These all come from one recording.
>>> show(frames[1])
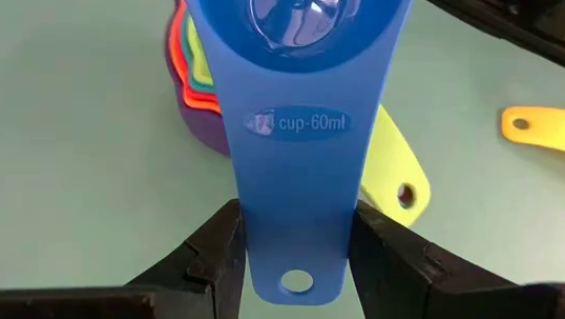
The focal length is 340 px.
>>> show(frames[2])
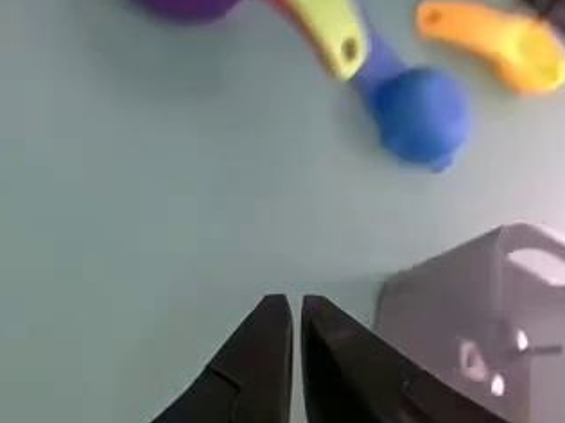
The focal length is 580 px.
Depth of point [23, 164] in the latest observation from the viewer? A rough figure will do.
24 centimetres
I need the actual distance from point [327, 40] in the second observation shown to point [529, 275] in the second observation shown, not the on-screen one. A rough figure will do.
17 centimetres
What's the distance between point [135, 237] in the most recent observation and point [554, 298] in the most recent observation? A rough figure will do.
24 centimetres
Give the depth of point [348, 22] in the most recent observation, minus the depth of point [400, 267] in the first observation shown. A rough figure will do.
21 centimetres
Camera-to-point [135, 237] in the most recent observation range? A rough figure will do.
26 centimetres
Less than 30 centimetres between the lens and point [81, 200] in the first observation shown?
yes
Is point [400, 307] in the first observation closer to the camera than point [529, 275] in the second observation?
yes
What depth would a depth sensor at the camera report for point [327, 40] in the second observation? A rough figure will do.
27 centimetres
